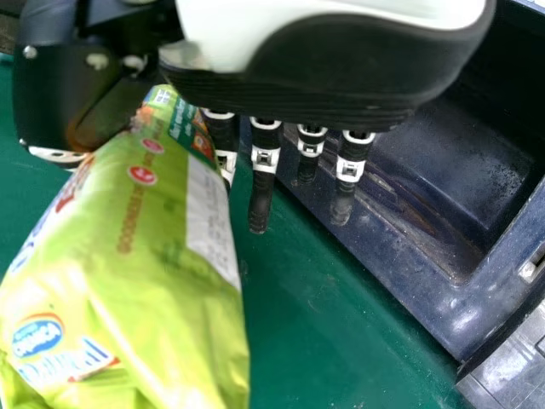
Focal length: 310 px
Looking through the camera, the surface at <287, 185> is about 0.250 meters away.
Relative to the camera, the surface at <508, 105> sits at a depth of 0.322 meters.
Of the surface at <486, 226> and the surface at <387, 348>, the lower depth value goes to the surface at <387, 348>.
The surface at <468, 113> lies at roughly 0.398 meters from the camera.
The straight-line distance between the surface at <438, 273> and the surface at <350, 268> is 0.062 meters.
